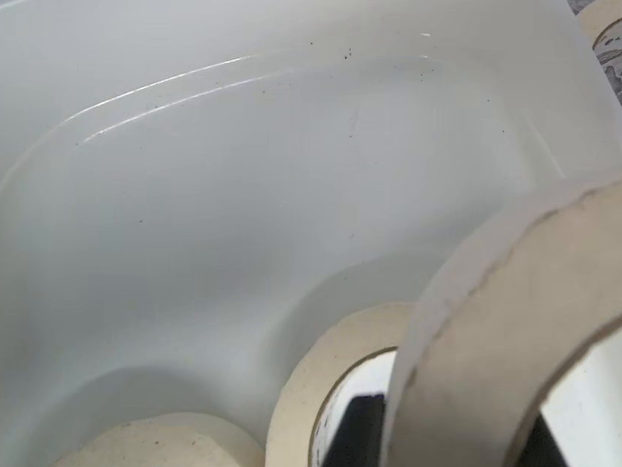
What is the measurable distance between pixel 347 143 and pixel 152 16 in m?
0.116

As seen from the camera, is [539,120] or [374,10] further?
[374,10]

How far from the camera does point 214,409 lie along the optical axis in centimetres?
28.6

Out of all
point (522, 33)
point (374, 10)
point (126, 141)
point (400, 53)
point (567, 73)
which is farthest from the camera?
point (126, 141)

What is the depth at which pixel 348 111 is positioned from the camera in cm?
30.1

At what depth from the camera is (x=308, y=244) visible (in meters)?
0.291

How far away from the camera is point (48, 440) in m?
0.298

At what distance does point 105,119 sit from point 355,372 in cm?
19.7

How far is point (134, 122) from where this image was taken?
32.4 cm

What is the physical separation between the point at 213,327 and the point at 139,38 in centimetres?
14.6

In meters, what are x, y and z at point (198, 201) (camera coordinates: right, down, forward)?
(-0.059, -0.020, 0.308)

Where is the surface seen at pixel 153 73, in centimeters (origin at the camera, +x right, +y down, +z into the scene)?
(-8.5, -8.7, 30.7)

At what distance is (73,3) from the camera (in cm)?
25.7

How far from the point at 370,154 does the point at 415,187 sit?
0.033 metres

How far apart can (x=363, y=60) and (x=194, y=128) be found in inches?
4.17

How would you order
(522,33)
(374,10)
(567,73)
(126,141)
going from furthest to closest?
(126,141), (374,10), (522,33), (567,73)

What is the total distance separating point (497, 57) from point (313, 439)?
20.5 centimetres

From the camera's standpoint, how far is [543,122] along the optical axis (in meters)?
0.239

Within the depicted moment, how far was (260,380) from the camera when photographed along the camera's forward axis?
28.3cm

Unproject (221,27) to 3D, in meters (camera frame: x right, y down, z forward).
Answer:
(-0.047, -0.106, 0.282)

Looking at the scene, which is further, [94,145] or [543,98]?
[94,145]

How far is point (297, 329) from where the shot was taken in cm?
28.3

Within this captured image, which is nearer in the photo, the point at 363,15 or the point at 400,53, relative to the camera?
the point at 363,15
